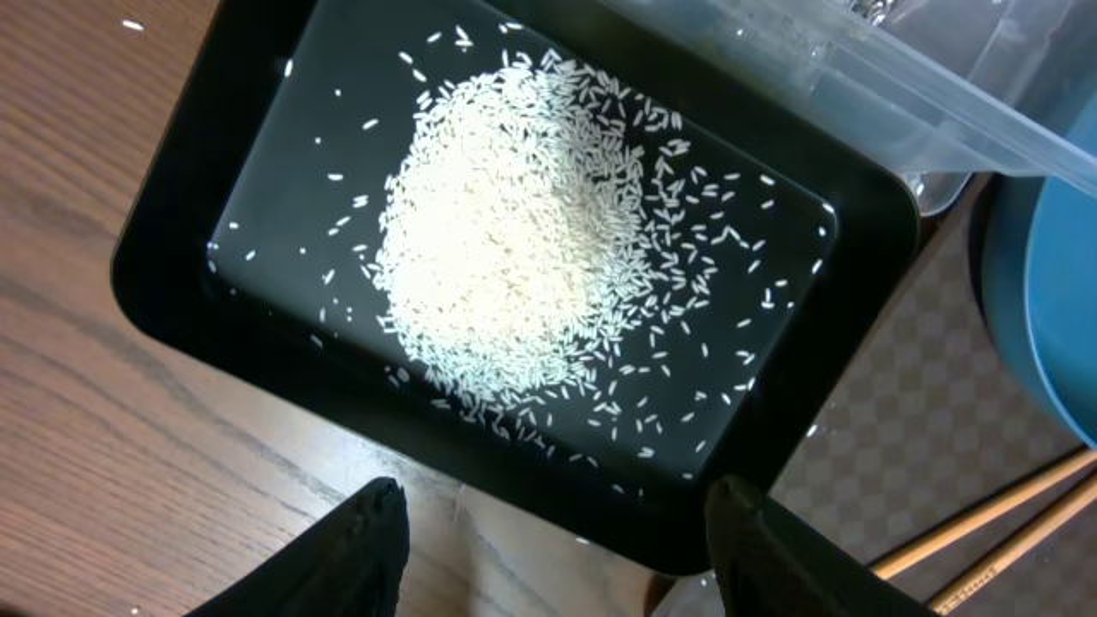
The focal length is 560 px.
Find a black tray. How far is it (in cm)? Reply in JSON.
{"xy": [233, 314], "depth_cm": 24.7}
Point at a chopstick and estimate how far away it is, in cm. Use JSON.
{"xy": [1019, 494], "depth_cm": 28.1}
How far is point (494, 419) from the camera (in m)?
0.263
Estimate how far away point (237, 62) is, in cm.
21.1
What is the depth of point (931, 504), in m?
0.283
